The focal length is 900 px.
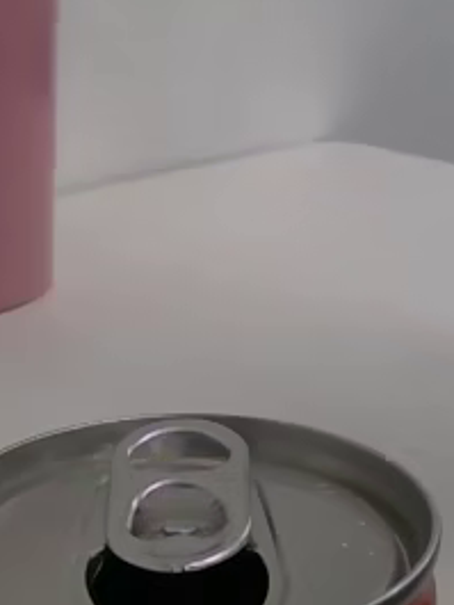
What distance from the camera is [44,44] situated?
17.66 inches

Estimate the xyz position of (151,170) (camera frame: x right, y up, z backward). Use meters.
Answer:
(-0.062, 0.106, -0.767)

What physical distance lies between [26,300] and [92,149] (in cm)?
26.1

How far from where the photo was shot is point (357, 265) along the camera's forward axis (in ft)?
1.932

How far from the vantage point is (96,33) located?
68.2cm

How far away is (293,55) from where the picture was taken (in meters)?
0.881

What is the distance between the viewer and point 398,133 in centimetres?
109.3

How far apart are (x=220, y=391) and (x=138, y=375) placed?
0.127 feet

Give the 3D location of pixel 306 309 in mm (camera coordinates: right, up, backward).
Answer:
(44, -5, -506)

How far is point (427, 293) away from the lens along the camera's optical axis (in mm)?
551

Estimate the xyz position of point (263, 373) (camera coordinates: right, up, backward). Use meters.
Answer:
(0.017, -0.033, -0.416)

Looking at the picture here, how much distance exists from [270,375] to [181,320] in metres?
0.074

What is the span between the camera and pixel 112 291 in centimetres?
50.3

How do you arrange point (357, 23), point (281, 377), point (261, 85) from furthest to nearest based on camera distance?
point (357, 23)
point (261, 85)
point (281, 377)

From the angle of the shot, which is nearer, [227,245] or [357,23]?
[227,245]

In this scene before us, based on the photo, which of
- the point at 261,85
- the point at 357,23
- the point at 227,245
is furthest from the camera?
the point at 357,23

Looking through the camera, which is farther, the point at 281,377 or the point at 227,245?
the point at 227,245

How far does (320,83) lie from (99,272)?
47.4 centimetres

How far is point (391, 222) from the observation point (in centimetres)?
70.3

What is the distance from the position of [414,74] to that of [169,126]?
415 mm

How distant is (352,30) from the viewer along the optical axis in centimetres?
94.6

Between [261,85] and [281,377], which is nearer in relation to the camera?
[281,377]

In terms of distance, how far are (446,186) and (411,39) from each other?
0.279m
